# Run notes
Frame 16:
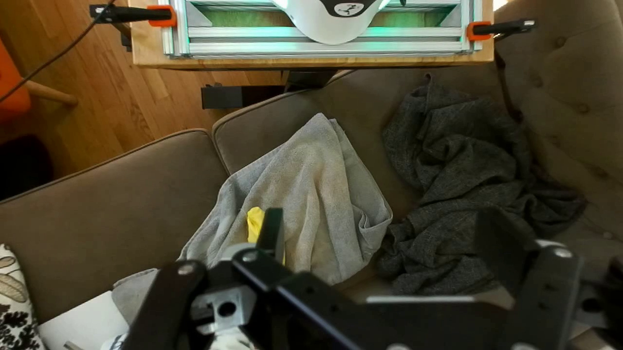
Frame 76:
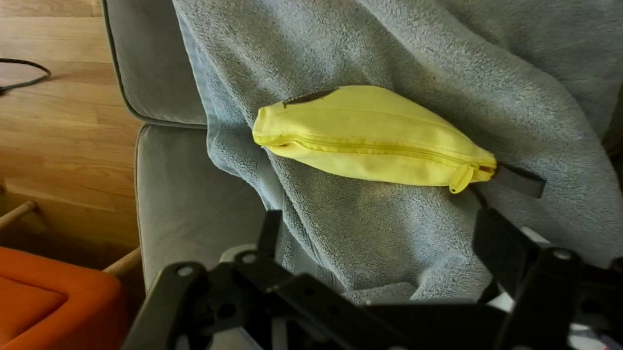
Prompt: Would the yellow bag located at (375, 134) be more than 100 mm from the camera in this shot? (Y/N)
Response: Y.

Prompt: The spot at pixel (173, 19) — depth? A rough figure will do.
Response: 377 mm.

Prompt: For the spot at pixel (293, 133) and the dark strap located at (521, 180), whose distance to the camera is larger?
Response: The spot at pixel (293, 133).

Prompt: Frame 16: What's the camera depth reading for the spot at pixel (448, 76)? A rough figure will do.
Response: 925 mm.

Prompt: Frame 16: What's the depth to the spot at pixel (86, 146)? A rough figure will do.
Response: 1300 mm.

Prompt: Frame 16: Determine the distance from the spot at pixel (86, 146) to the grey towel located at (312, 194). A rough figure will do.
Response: 933 mm.

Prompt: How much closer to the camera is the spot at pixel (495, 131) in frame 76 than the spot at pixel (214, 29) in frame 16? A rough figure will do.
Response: 243 mm.

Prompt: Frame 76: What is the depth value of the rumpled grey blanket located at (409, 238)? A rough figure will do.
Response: 340 mm.

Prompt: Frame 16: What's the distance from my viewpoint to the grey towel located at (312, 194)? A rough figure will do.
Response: 886 mm.

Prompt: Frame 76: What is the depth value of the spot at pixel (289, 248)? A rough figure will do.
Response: 396 mm.

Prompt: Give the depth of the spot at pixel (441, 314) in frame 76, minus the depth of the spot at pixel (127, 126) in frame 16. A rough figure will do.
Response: -1213 mm.

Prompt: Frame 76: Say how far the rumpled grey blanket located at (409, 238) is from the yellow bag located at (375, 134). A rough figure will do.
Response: 115 mm.

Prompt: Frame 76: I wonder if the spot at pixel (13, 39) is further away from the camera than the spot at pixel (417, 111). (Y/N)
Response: Y.

